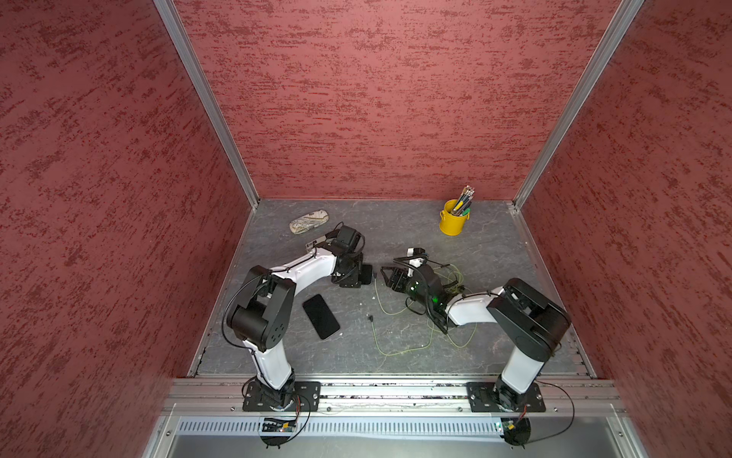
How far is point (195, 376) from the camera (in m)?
0.810
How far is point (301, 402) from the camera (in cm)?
74.5
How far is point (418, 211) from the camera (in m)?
1.209
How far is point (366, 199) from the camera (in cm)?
126.7
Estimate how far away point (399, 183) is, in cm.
119.9
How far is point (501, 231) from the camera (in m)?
1.141
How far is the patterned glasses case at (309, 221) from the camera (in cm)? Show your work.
Edges: (290, 229), (328, 213)
Actual size ≈ 16.5 cm
Apparent size = √((328 − 290)² + (229 − 213)²) = 41 px
Focal length ≈ 280 px
Distance from the camera = focal length × actual size / apparent size = 280 × 16.5 / 41 = 112.7 cm
